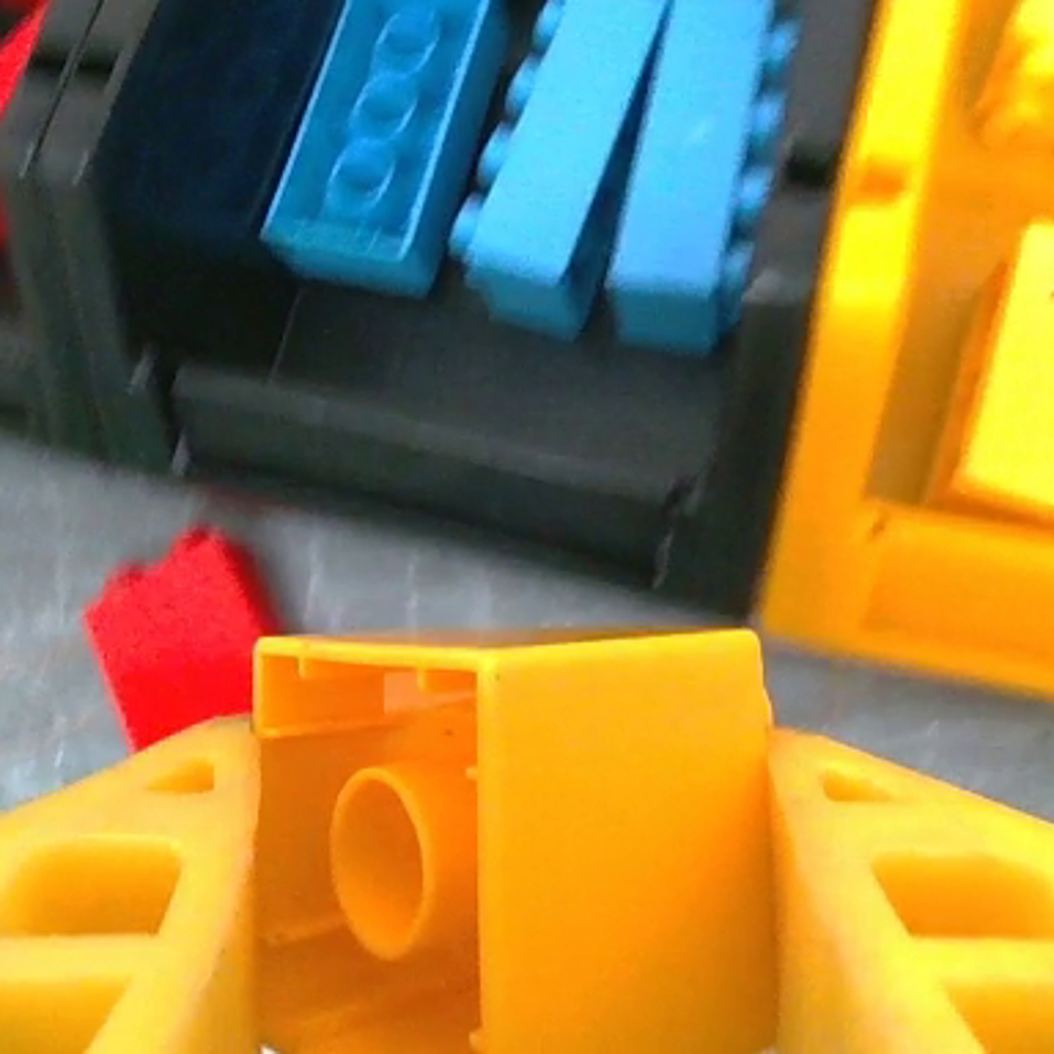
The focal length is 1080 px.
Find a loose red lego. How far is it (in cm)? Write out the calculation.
Pixel: (179, 629)
Edge pixels: (100, 665), (273, 600)
Size in pixels = √((273 − 100)² + (665 − 600)²) = 185 px
Actual size ≈ 3.5 cm
Depth = focal length × actual size ÷ size in pixels = 1080 × 3.5 ÷ 185 = 20.4 cm
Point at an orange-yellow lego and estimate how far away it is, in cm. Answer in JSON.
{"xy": [605, 835], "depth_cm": 7.5}
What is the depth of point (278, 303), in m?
0.232
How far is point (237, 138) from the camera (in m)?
0.210
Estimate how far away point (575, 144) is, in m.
0.202
